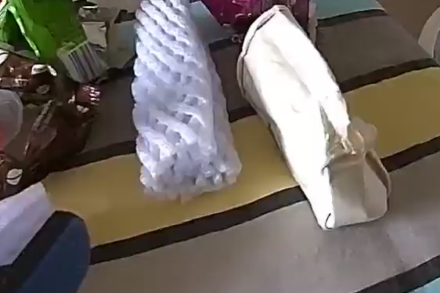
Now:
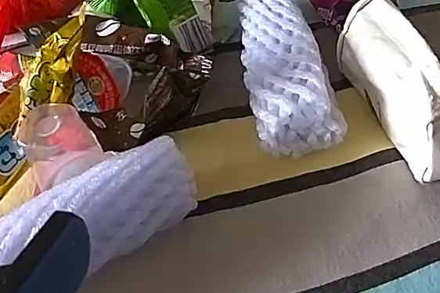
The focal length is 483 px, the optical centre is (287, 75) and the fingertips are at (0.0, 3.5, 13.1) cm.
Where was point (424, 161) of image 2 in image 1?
[326, 206]
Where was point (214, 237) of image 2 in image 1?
out of view
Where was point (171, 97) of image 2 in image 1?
[57, 135]
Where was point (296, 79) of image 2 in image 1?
[180, 115]
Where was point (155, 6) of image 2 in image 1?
[42, 34]
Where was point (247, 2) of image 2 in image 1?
[141, 23]
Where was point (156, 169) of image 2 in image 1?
[24, 224]
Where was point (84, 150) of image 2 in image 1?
out of view
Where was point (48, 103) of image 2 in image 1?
out of view
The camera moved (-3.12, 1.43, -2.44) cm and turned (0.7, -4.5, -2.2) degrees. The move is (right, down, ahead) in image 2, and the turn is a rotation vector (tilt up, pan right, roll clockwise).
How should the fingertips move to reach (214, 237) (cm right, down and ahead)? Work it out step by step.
Match in image 1: out of view, so can't triangulate
Depth ~ 18.1 cm
Right of the camera ~ -2.9 cm
Down from the camera ~ 6.4 cm
Offset = (right, down, depth) - fingertips = (-2.9, 6.4, 18.1) - (0.0, 3.5, 13.1) = (-2.9, 2.9, 5.0) cm
Between the fingers? no
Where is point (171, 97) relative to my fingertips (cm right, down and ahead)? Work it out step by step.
Match in image 1: (57, 135)
Lens distortion: too large to triangulate
Depth ~ 22.3 cm
Right of the camera ~ -5.5 cm
Down from the camera ~ 1.1 cm
Offset = (right, down, depth) - fingertips = (-5.5, 1.1, 22.3) - (0.0, 3.5, 13.1) = (-5.5, -2.4, 9.2) cm
Between the fingers? no
